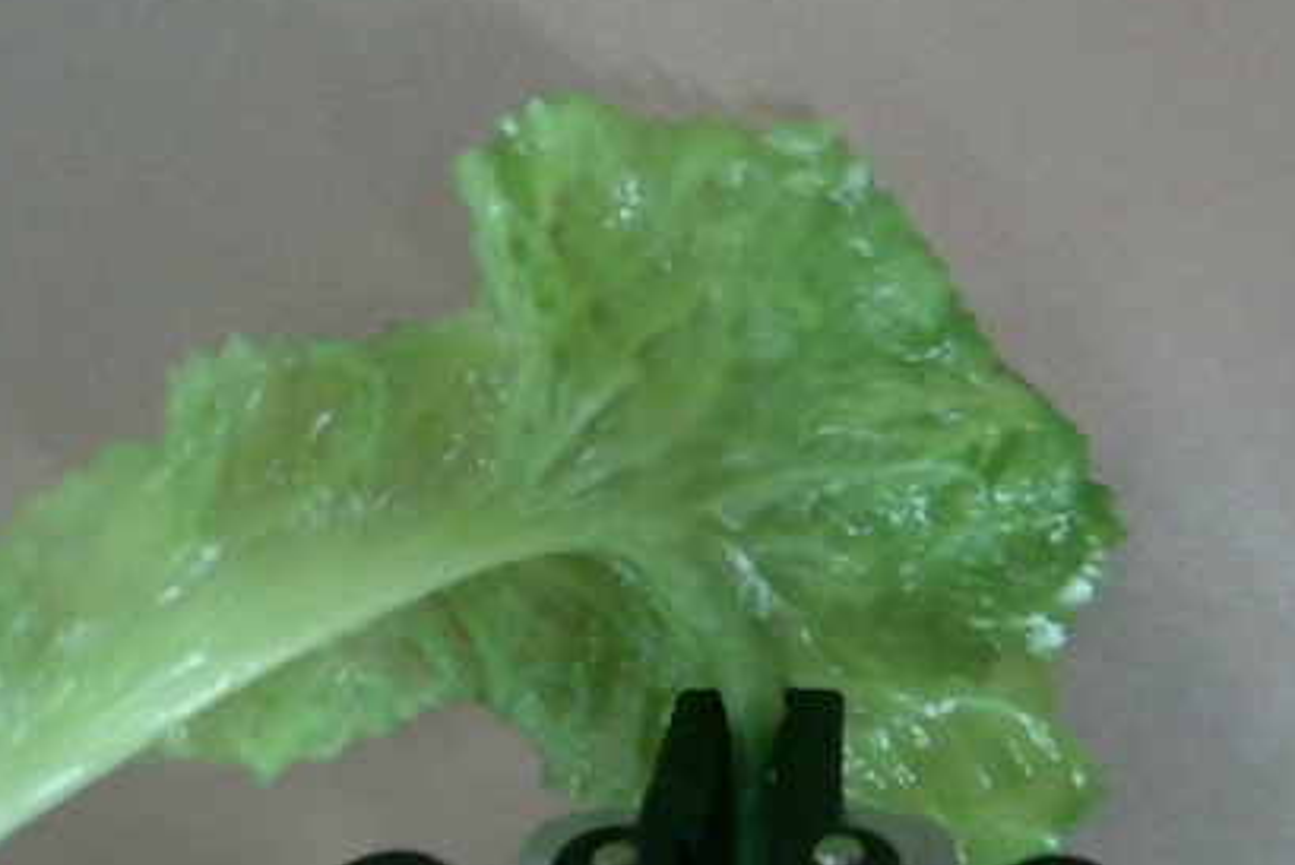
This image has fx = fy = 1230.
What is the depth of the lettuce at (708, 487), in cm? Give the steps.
Real size ≈ 14.3 cm
Opposite edges: (15, 513), (1088, 474)
Apparent size = sqrt((1088 - 15)^2 + (513 - 474)^2) = 1074 px
Depth = focal length * real size / apparent size = 1230 * 14.3 / 1074 = 16.4 cm
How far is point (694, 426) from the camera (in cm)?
15.5
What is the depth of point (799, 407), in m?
0.161
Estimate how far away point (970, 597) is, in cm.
16.9
